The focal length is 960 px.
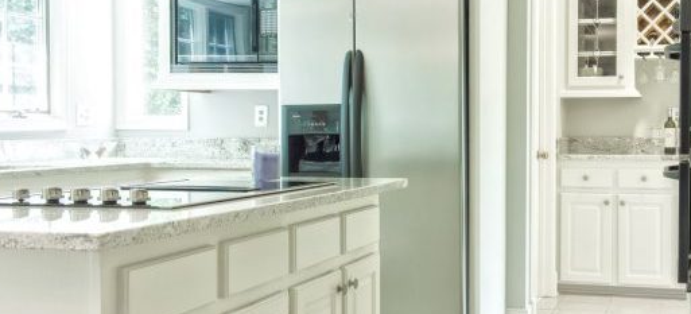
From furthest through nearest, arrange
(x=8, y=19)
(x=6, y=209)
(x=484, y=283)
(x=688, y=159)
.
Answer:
(x=8, y=19) → (x=484, y=283) → (x=688, y=159) → (x=6, y=209)

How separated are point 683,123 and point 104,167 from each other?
8.86 ft

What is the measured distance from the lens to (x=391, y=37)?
14.0 feet

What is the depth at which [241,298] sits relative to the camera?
218 cm

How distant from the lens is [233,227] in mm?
2143

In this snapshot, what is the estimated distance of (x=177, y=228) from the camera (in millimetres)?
1815

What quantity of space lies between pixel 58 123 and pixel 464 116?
8.32 ft

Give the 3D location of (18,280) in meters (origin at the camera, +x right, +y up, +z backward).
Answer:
(-0.58, -0.22, -1.73)

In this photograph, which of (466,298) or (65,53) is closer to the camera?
(466,298)

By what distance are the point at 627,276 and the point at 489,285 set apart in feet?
6.10

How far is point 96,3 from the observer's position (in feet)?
19.1

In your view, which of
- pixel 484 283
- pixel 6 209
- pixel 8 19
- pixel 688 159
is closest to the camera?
pixel 6 209

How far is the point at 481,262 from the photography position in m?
4.32

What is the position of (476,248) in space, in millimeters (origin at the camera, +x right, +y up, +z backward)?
(583, -409, -4262)

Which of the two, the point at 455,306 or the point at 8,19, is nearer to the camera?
the point at 455,306

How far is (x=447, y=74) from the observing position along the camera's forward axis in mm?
4173

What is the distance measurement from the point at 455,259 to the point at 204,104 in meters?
2.13

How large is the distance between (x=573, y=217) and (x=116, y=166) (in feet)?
9.48

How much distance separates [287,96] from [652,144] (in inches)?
126

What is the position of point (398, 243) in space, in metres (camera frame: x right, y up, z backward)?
(0.23, -0.39, -4.28)

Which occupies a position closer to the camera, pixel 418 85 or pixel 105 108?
pixel 418 85

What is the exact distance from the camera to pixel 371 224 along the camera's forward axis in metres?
3.10

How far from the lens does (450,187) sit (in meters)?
4.22
